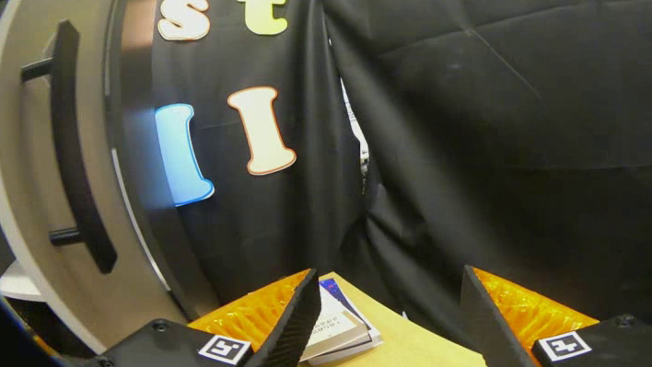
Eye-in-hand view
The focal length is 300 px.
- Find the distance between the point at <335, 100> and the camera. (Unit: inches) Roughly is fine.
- It's 40 in away.
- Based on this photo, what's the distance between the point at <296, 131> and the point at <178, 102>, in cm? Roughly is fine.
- About 41 cm apart.
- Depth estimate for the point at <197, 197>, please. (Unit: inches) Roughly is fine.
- Roughly 30 in.
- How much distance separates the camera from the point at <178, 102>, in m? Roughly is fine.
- 0.78 m from the camera.
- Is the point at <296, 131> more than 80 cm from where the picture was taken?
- yes
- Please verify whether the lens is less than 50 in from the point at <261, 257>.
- yes
